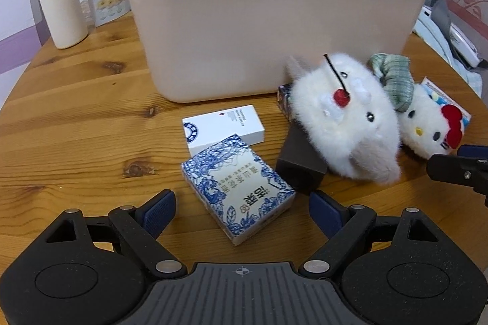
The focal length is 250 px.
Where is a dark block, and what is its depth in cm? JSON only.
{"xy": [299, 164], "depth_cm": 15.4}
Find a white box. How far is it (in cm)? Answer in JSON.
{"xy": [224, 130], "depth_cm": 19.1}
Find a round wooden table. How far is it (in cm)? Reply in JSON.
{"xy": [69, 122], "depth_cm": 21.7}
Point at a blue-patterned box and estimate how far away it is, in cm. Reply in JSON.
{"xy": [237, 187], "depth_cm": 15.3}
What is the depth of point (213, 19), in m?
0.158
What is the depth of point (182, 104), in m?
0.233
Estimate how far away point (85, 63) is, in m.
0.288
